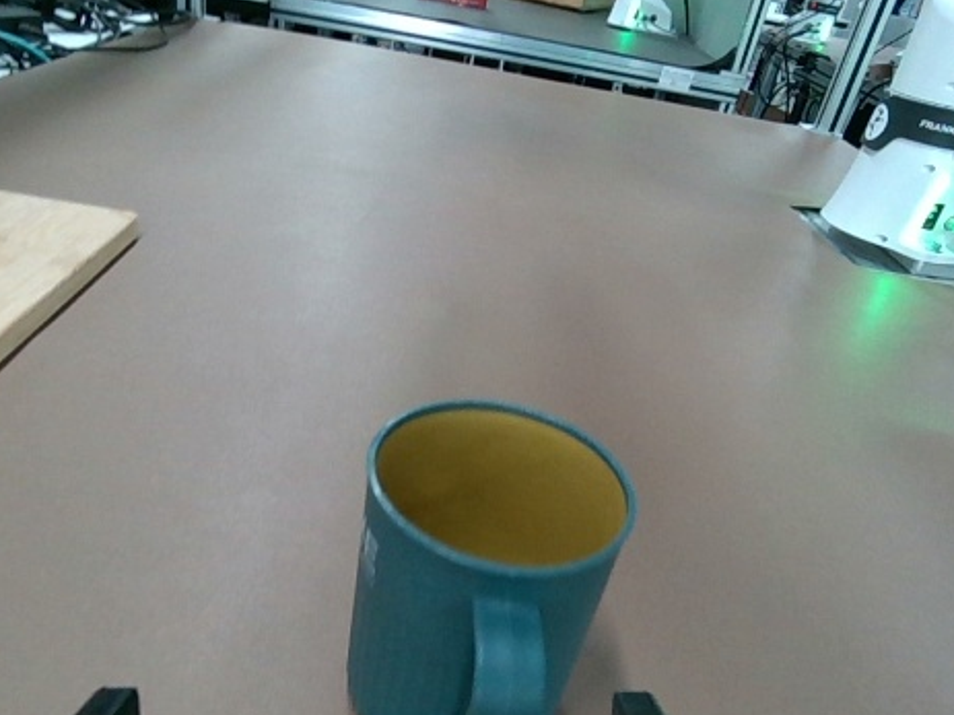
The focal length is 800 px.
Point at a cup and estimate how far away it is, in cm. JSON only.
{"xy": [497, 518], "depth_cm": 28.3}
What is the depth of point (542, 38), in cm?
196.6
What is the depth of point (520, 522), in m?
0.28
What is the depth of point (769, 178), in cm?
105.8
